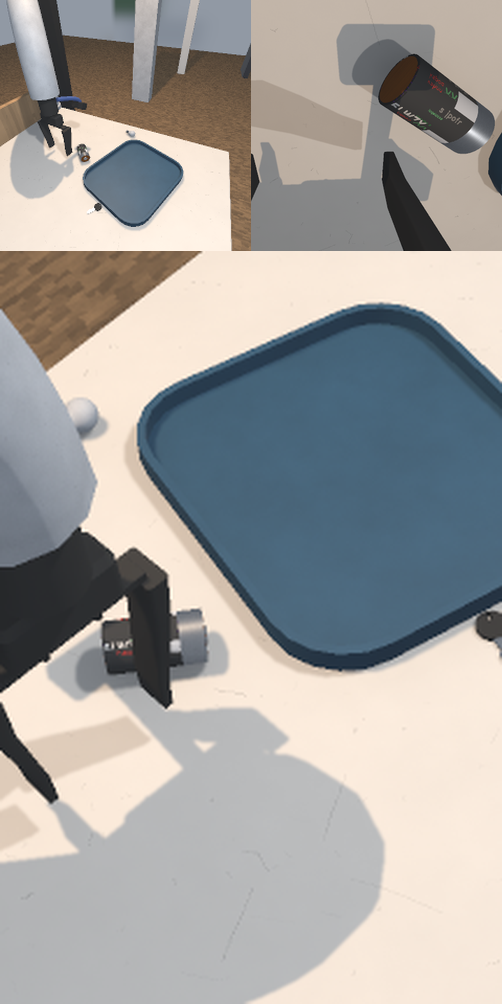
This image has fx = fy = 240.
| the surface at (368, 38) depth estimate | 13.7 centimeters |
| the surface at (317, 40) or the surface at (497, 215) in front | the surface at (317, 40) |
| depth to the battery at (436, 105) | 13.0 centimeters |
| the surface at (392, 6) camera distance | 13.1 centimeters |
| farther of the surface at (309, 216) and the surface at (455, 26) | the surface at (309, 216) |
